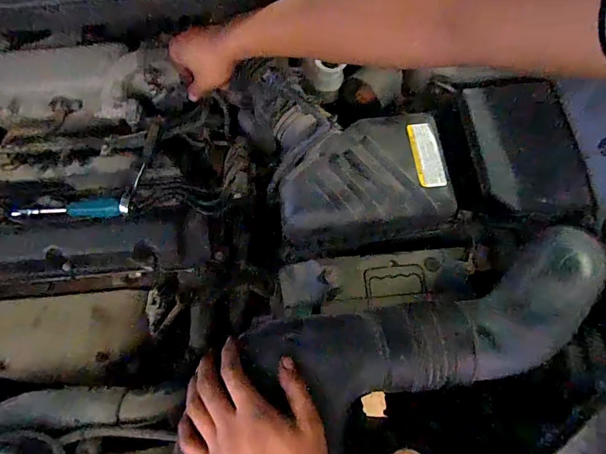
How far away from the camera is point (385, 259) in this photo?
536 millimetres

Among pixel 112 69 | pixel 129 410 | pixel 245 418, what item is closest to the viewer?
pixel 245 418

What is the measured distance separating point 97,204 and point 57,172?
0.335 feet

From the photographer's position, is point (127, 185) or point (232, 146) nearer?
point (127, 185)

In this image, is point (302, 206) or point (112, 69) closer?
point (302, 206)

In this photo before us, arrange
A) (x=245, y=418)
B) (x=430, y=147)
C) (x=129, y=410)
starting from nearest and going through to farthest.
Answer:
(x=245, y=418), (x=129, y=410), (x=430, y=147)

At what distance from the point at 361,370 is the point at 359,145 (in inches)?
11.38

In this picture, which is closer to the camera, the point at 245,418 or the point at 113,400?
the point at 245,418

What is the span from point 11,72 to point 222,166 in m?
0.377

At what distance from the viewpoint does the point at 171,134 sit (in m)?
0.577

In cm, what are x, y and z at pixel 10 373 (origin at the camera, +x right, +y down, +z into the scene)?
(-48.0, 24.0, 59.0)

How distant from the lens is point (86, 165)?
1.840 ft

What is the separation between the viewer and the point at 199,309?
1.821 feet

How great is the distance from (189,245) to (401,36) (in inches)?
15.68

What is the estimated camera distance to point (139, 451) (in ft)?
1.425

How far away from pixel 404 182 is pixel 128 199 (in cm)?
39.2

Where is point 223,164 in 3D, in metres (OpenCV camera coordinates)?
(-0.129, -0.101, 0.587)

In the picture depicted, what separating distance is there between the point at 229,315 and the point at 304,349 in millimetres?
186

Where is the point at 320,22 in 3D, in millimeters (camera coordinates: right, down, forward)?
(17, -198, 349)

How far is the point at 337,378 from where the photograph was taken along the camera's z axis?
0.398m

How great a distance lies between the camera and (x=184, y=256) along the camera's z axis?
1.802ft

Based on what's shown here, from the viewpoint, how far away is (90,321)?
23.58 inches

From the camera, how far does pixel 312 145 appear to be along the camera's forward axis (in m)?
0.501
